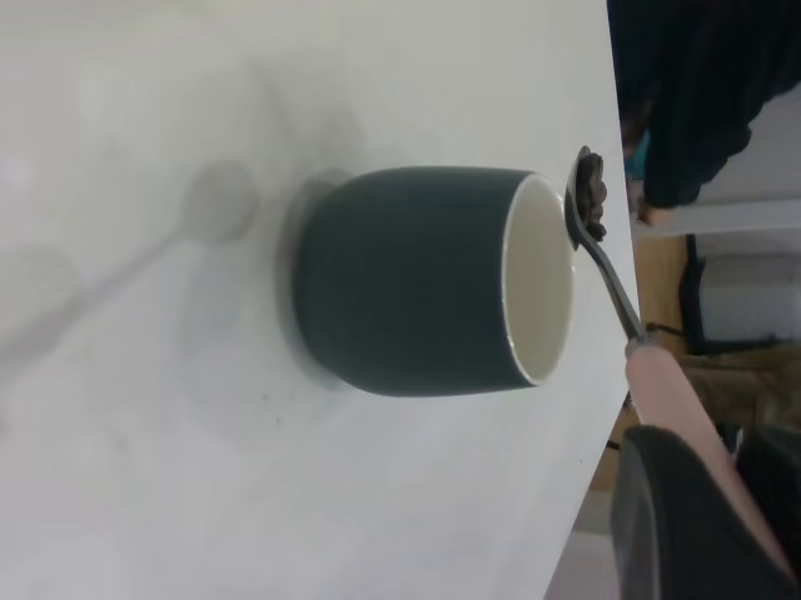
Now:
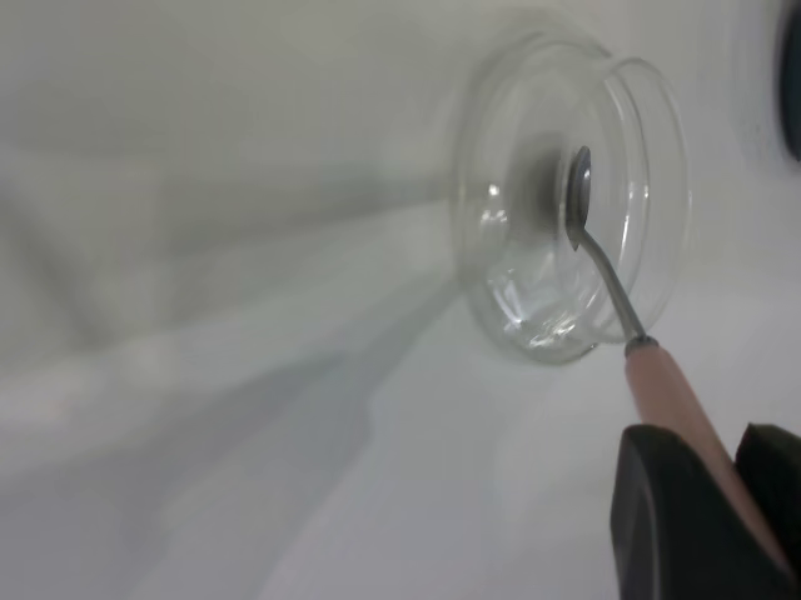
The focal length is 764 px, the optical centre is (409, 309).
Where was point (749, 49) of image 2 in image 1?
[224, 320]
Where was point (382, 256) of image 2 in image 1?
out of view
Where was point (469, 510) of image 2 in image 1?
out of view
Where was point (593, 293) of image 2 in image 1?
out of view
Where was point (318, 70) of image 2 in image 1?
out of view
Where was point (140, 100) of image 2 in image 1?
out of view
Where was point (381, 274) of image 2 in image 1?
out of view
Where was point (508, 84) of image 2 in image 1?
out of view
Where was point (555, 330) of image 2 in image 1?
out of view
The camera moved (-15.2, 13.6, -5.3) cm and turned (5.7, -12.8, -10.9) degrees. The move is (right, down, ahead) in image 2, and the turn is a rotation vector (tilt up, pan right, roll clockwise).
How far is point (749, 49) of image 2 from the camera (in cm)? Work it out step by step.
Same point in image 1: (224, 320)
Lens distortion: small
Without the rotation = (224, 320) rotated by (-5.7, 12.8, 10.9) degrees = (391, 376)
Parallax in x = 391 − 749 = -358 px
Pixels from centre = 391 − 409 = -18 px
Depth = (focal length × move right − pixels from centre × move ahead) ÷ parallax = (764 × (-15.2) − (-18) × (-5.3)) ÷ (-358) = (-11612.8 − 95.4) ÷ (-358) = -11708.2 ÷ (-358) = 32.7 cm
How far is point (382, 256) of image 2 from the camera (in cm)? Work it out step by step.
Same point in image 1: out of view, so can't triangulate
Depth by eye ≈ 17.7 cm
